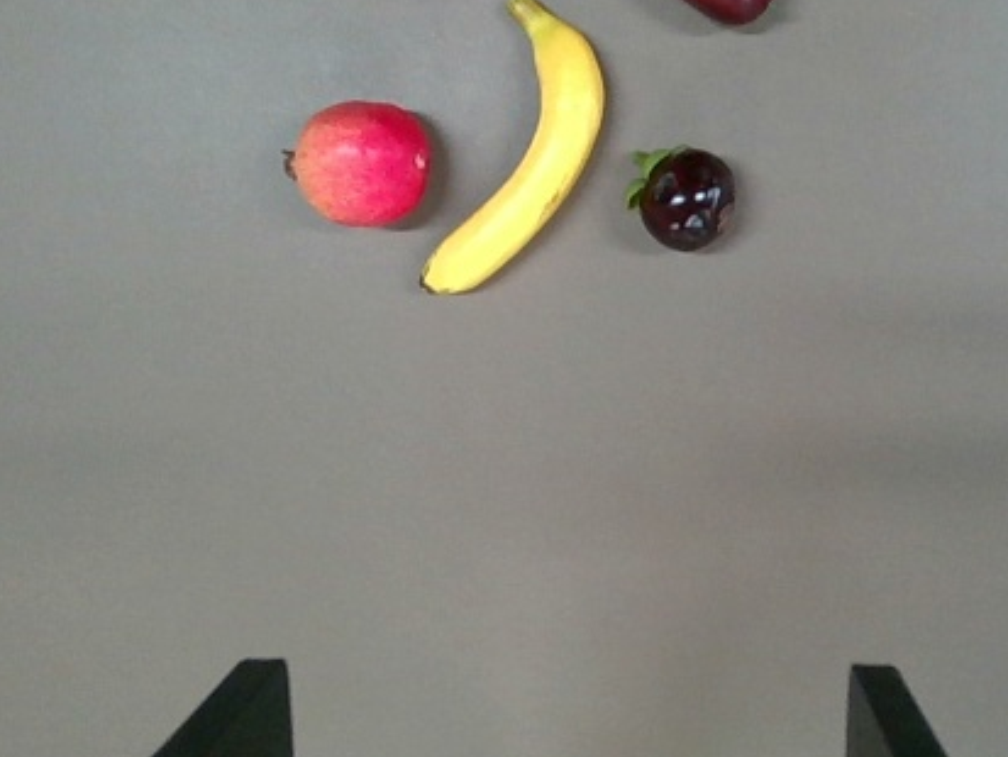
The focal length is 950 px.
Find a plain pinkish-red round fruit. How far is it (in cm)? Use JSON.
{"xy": [357, 162], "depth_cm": 54.4}
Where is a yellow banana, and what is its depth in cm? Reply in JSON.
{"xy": [530, 196], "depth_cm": 57.3}
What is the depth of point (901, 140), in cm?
59.2
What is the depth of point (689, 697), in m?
0.67
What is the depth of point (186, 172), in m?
0.62
